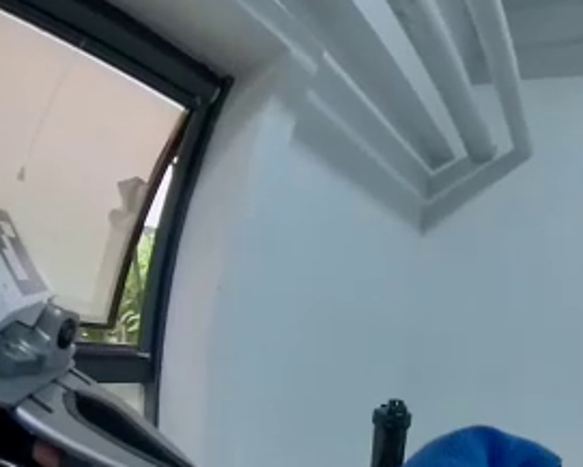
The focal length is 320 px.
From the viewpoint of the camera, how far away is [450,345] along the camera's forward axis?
4.077ft

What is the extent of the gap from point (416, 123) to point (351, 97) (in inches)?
15.68

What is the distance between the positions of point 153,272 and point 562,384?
1.451 m

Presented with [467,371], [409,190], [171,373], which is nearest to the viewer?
[171,373]

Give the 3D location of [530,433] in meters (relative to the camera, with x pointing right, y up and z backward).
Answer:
(0.869, -0.759, -0.845)

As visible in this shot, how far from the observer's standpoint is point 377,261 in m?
1.326

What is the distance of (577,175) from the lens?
1.089 m

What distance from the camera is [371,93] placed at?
1365mm

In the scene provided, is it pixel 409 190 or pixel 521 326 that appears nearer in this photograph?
pixel 521 326

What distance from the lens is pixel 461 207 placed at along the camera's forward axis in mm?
1469

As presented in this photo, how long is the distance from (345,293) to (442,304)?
520 mm

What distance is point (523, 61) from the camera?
1.569m

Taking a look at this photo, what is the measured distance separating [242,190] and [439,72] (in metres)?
0.874

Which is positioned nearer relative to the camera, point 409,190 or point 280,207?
point 280,207

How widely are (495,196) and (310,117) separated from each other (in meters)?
0.916

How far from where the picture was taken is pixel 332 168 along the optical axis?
1.199 metres

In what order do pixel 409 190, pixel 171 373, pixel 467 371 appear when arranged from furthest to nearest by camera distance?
pixel 409 190 → pixel 467 371 → pixel 171 373

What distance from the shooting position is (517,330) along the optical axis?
1045 mm

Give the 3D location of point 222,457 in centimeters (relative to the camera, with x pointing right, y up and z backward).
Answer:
(-21.1, -51.9, -72.4)

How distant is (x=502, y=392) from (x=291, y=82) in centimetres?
133.6

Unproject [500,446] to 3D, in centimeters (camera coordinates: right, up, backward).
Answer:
(6.8, -7.4, -8.1)

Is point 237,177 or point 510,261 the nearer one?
point 237,177

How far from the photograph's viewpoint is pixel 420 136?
157.2cm
